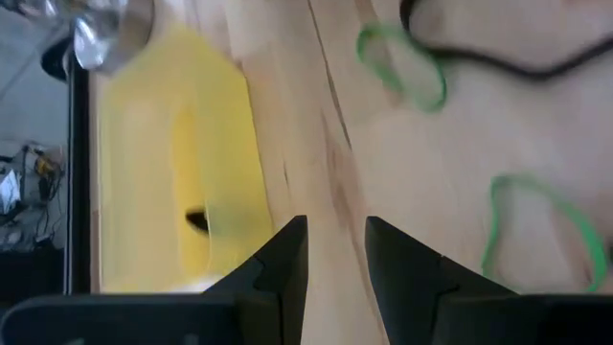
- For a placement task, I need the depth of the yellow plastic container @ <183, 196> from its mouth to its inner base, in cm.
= 6.3
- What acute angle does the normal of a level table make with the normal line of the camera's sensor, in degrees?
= 34
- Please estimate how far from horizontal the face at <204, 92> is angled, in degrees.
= 85
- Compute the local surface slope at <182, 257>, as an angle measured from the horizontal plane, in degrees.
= 3
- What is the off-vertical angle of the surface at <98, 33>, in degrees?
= 63
